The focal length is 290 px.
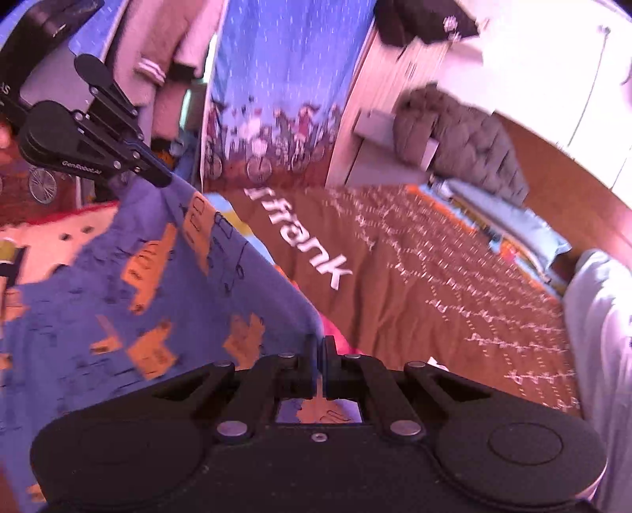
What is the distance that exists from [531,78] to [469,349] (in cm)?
171.7

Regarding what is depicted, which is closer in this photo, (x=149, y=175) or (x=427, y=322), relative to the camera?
(x=149, y=175)

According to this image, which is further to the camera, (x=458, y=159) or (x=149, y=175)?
(x=458, y=159)

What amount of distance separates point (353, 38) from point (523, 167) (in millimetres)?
1080

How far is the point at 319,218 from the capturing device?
0.56 m

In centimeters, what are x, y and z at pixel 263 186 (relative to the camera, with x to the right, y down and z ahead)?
(-20.6, -31.0, 103.6)

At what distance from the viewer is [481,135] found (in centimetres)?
115.3

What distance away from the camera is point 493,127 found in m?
1.21

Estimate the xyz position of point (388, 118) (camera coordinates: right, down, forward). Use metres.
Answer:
(0.317, -0.703, 1.200)

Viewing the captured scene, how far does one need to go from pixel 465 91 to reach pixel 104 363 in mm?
1999

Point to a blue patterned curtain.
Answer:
[288,79]

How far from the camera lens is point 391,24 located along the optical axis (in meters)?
0.89

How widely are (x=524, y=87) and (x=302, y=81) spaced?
1.33 metres

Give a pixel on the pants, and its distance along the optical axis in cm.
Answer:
(130, 300), 24.2 cm

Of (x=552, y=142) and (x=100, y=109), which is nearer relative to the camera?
(x=100, y=109)

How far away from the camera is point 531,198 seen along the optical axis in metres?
1.22

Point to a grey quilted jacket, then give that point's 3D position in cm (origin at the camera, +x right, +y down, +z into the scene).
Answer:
(470,137), at (68.1, -60.5, 111.1)

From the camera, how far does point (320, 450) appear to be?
0.164 ft

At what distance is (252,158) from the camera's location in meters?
0.94

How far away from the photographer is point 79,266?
24.5cm
